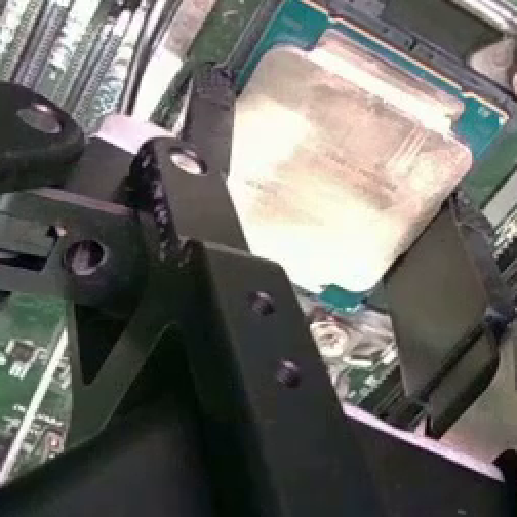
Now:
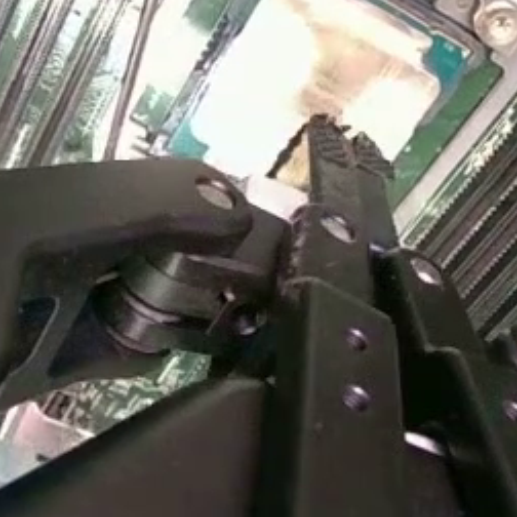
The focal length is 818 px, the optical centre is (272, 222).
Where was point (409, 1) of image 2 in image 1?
[438, 57]
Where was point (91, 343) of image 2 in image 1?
on the gripper
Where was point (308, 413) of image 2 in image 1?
on the gripper
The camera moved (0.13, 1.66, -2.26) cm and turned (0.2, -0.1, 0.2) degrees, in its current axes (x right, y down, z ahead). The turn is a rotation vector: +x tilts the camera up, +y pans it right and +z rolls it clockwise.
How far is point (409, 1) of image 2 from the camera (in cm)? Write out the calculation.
Same point in image 1: (438, 57)
Lens distortion: small
Corrected for the turn = (438, 57) rotated by (-0.2, 0.1, -0.2) degrees = (439, 59)
Shift in y = 59 - 1 = 58 px
Pixels from centre = 59 - 222 = -163 px
Depth = (focal length * move down - pixels from centre * move ahead) / shift = (818 * 1.66 - (-163) * (-2.26)) / 58 = (1357.88 - 368.38) / 58 = 989.5 / 58 = 17.1 cm
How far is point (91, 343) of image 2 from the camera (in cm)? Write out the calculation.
Same point in image 1: it moves with the camera, so can't triangulate
Depth: about 10.6 cm
